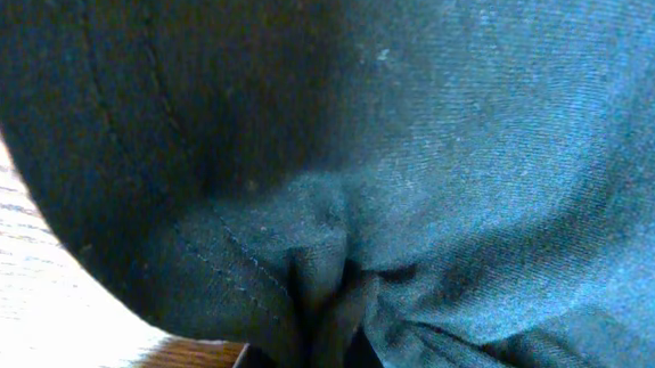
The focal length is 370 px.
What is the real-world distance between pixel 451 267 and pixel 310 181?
45mm

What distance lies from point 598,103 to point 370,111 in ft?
0.167

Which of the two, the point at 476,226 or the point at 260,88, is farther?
the point at 476,226

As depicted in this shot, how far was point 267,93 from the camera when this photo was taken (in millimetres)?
67

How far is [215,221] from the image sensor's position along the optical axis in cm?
7.5

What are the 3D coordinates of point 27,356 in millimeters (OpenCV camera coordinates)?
(-75, 43, 89)

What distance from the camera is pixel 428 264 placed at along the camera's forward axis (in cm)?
9.3

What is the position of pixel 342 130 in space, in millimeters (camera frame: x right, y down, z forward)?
(3, -10, 72)

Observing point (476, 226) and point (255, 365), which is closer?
point (255, 365)

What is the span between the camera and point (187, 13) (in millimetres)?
60

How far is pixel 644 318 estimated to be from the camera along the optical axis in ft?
0.368

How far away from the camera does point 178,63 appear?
0.207ft

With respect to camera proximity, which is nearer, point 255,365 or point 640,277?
point 255,365

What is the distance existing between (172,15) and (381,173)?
4.8 cm

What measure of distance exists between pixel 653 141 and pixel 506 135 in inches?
1.46

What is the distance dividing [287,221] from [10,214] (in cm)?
5.7

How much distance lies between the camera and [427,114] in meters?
0.074

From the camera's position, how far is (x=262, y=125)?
0.228 feet

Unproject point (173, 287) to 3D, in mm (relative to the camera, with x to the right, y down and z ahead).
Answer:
(-30, 20, 71)

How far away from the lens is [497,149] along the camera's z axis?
81 mm
